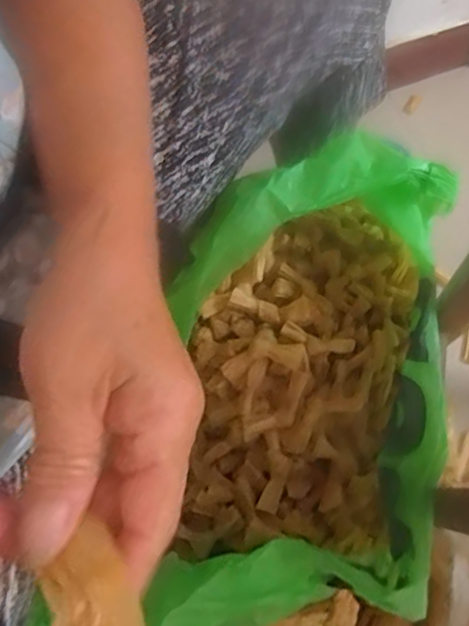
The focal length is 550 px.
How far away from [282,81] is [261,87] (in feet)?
0.06

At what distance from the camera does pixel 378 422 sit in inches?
22.71

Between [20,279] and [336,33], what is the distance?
0.28 meters

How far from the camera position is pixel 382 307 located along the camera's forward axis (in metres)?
0.57

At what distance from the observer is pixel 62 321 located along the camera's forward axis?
0.22 meters

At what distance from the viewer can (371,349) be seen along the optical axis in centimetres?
56.3

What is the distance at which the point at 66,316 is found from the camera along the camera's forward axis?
22.5cm

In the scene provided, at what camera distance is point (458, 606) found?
0.55 m

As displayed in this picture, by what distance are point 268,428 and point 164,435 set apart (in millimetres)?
333

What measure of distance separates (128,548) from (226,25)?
1.053ft

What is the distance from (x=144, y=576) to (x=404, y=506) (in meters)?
0.30

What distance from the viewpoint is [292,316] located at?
560 mm

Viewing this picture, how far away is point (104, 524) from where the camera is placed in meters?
0.24

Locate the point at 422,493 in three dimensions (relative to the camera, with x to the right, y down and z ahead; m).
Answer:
(0.156, 0.139, 0.475)

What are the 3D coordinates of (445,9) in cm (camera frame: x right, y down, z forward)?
(30.1, -43.3, 68.0)

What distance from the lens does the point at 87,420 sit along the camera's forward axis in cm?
22.8

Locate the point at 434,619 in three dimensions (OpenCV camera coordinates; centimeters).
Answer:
(18.8, 26.2, 55.6)
